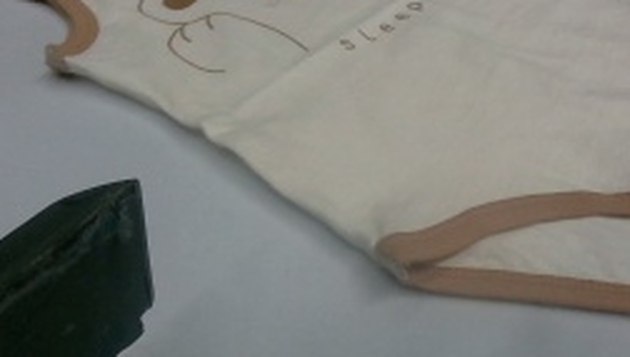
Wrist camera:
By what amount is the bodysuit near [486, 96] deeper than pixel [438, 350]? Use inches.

3.2 inches

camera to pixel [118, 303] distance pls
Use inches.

3.2 inches

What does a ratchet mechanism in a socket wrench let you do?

It lets you keep turning a fastener in one direction by swinging the handle back and forth without lifting the wrench off.

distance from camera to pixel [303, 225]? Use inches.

7.3 inches

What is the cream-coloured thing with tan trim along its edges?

It is a small garment that looks like a baby's bodysuit.

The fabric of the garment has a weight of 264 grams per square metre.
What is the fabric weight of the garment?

The garment's fabric weighs 264 grams per square metre.

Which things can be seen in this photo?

A cream garment with tan trim and a dark green gripper finger can be seen over a pale, plain surface.

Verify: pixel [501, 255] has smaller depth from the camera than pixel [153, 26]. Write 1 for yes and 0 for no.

1

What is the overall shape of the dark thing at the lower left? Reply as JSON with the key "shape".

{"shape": "angular wedge"}

